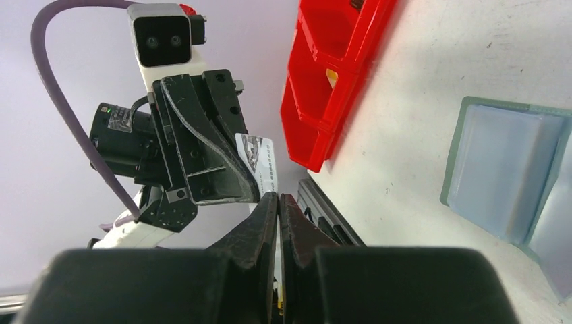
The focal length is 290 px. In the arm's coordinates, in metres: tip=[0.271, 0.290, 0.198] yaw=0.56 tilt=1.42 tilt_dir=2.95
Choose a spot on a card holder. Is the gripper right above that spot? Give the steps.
Card holder: pixel (507, 182)
Spot straight below the gripper: (564, 182)
Offset right in the image: about -0.027 m
Offset up in the image: about -0.005 m
Image right, in the arm's axes = (cos(yaw), sin(yaw)) = (cos(0.56), sin(0.56)) = (0.847, 0.531)
Image up, in the arm's axes = (-sin(yaw), cos(yaw)) = (-0.531, 0.847)
Move = offset right * image right + offset up * image up = -0.027 * (0.847, 0.531) + (-0.005) * (-0.531, 0.847) = (-0.020, -0.019) m
Target = tip + move = (0.271, 0.290) + (-0.020, -0.019) = (0.251, 0.271) m
Length of the move = sqrt((-0.020)^2 + (-0.019)^2) = 0.028 m
Lined up (within 0.02 m)? 0.028 >= 0.02, so no
